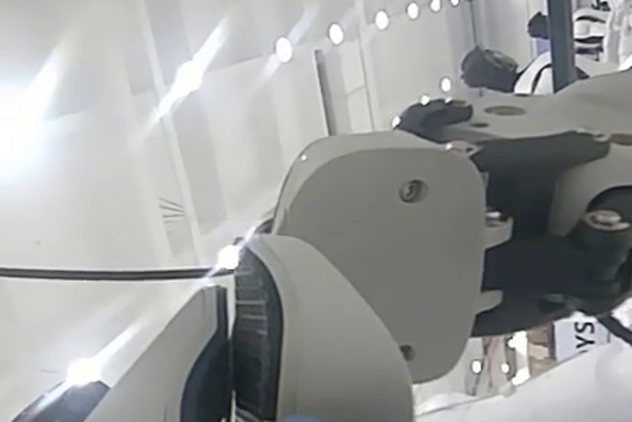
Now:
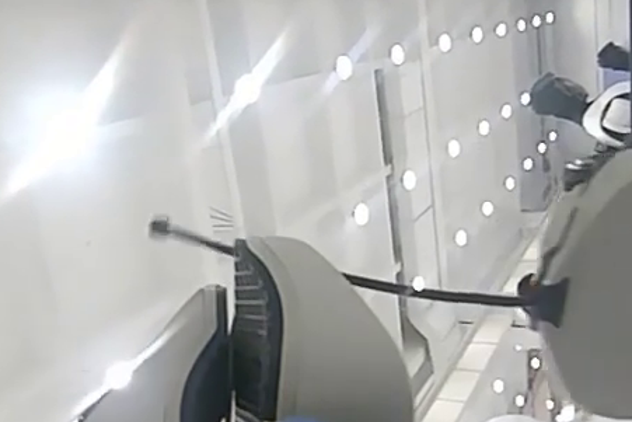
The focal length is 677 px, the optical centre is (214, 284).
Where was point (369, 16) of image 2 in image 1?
out of view
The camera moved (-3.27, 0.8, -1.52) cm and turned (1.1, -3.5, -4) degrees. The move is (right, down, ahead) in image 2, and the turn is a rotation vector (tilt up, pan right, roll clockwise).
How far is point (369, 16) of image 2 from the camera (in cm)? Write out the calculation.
Same point in image 1: out of view, so can't triangulate
Depth by eye ≈ 647.1 cm
